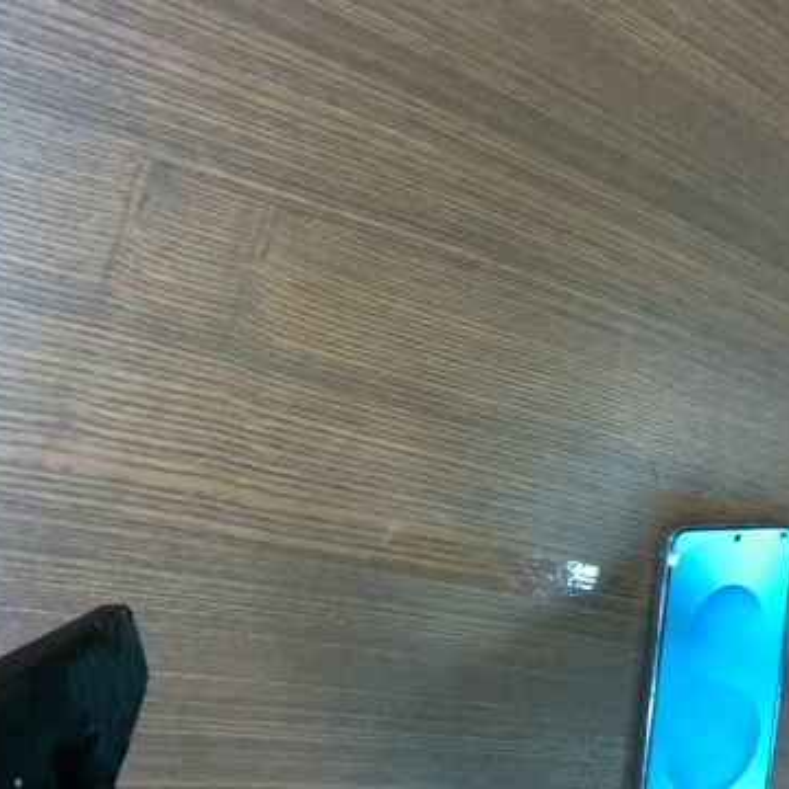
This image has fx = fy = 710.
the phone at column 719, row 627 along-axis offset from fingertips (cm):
15.5
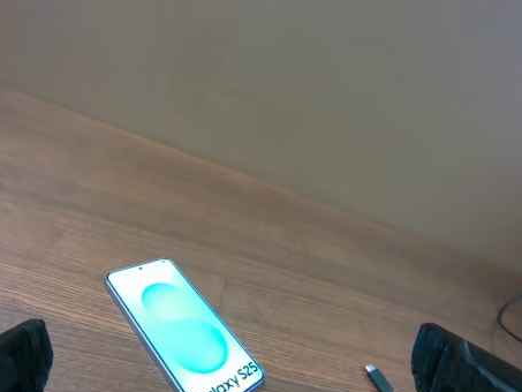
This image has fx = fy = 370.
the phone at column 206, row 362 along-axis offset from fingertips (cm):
13.5
